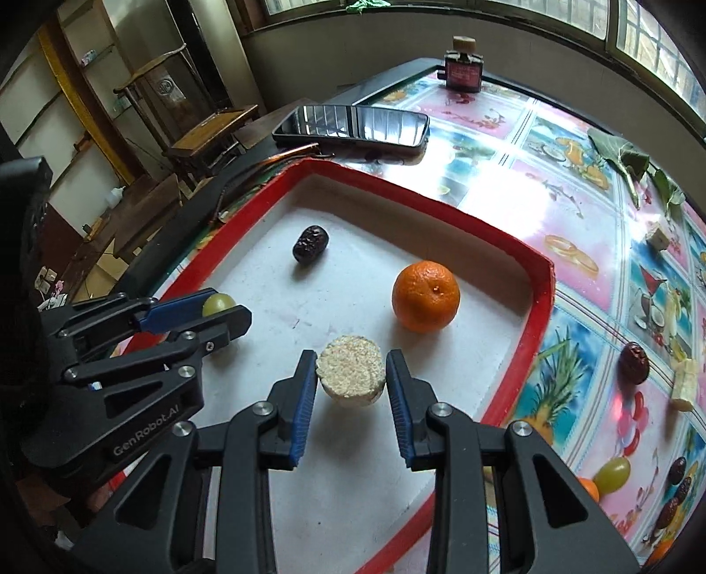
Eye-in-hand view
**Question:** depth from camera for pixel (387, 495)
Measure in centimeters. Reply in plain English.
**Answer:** From the viewpoint of this photo, pixel (387, 495) is 10.9 cm away.

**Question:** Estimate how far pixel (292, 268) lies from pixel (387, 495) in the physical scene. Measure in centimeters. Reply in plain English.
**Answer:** Taking depth into account, pixel (387, 495) and pixel (292, 268) are 15.2 cm apart.

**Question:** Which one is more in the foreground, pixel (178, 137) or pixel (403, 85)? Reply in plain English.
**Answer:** Between pixel (178, 137) and pixel (403, 85), the one closer to the camera is pixel (403, 85).

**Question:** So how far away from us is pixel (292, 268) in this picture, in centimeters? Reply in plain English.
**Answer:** The depth at pixel (292, 268) is 18.2 cm.

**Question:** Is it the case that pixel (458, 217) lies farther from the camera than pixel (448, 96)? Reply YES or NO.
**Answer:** NO.

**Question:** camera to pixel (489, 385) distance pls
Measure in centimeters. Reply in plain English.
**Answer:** From the lens, pixel (489, 385) is about 12.7 cm away.

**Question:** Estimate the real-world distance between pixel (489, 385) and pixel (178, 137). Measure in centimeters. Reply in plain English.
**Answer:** The actual distance between pixel (489, 385) and pixel (178, 137) is close to 172.4 cm.

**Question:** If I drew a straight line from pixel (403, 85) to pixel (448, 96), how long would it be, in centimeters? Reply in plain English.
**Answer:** Pixel (403, 85) and pixel (448, 96) sit about 7.4 cm from each other.

